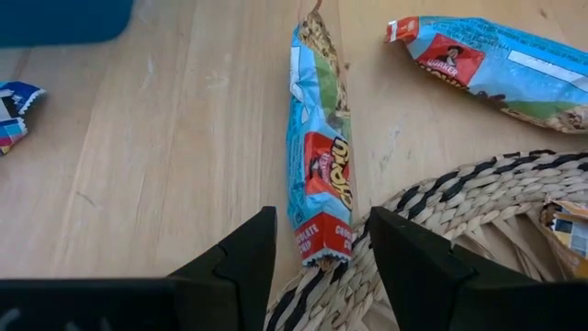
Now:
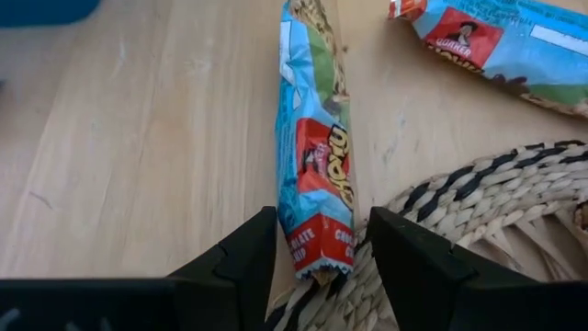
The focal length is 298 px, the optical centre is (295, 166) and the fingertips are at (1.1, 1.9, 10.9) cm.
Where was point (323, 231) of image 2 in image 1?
[325, 226]
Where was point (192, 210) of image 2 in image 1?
[215, 207]
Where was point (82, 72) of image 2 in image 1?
[115, 85]
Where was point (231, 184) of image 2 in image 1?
[247, 185]
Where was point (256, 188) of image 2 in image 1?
[269, 189]
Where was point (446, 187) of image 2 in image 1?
[433, 190]
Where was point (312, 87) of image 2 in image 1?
[318, 104]
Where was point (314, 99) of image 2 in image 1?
[320, 115]
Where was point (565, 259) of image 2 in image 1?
[532, 252]
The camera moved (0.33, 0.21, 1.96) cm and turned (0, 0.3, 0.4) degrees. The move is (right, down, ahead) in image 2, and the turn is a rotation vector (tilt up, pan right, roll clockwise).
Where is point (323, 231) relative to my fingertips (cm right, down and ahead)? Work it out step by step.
Same point in image 1: (325, 226)
Lens distortion: small
Without the rotation = (325, 226) rotated by (0, -0.3, -0.4) degrees = (324, 226)
Parallax in y = 226 - 231 = -5 px, too small to triangulate
Depth by eye ≈ 9.5 cm
Right of the camera = (x - centre x) × depth / focal length = (323 - 295) × 9.5 / 298 = 0.9 cm
Down from the camera = (y - centre y) × depth / focal length = (231 - 166) × 9.5 / 298 = 2.1 cm
From the fingertips = (right, down, depth) - fingertips = (0.9, 2.1, 9.5) - (1.1, 1.9, 10.9) = (-0.2, 0.2, -1.4) cm
Between the fingers? yes
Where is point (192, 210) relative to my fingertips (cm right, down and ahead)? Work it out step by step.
Same point in image 1: (215, 207)
Lens distortion: small
Without the rotation = (215, 207) rotated by (0, -0.3, -0.4) degrees = (214, 208)
Parallax in x = 214 - 192 = 22 px
Pixels from centre = 214 - 295 = -81 px
Depth = (focal length × move right - pixels from centre × move ahead) / parallax = (298 × 0.33 - (-81) × 1.96) / 22 = (98.34 - (-158.76)) / 22 = 257.1 / 22 = 11.7 cm
Right of the camera = (x - centre x) × depth / focal length = (192 - 295) × 11.7 / 298 = -4.0 cm
Down from the camera = (y - centre y) × depth / focal length = (210 - 166) × 11.7 / 298 = 1.7 cm
From the fingertips = (right, down, depth) - fingertips = (-4.0, 1.7, 11.7) - (1.1, 1.9, 10.9) = (-5.1, -0.2, 0.8) cm
Between the fingers? no
